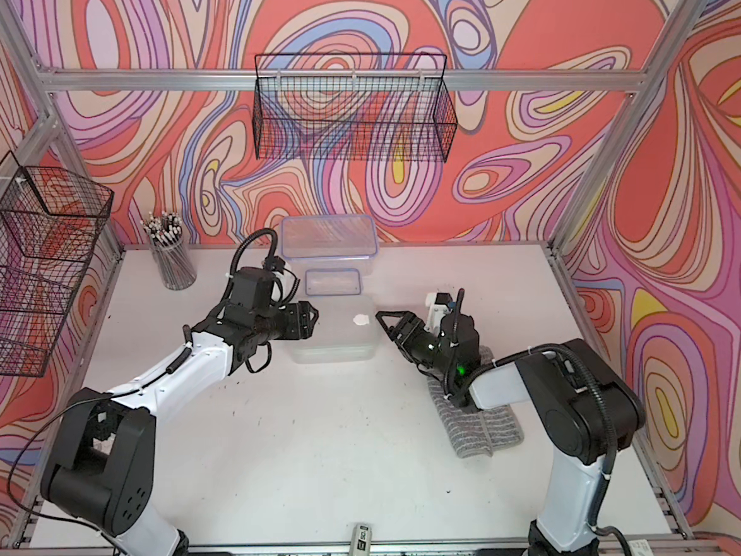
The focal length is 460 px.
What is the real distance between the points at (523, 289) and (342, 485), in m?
0.649
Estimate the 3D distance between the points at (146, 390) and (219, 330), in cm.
17.1
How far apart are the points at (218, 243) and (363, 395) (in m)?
0.582
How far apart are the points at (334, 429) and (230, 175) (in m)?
0.630
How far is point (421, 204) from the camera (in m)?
1.175
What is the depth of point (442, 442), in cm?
88.8
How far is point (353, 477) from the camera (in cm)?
85.5
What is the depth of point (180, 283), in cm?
111.8
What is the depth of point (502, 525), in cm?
81.4
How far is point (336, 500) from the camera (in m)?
0.829
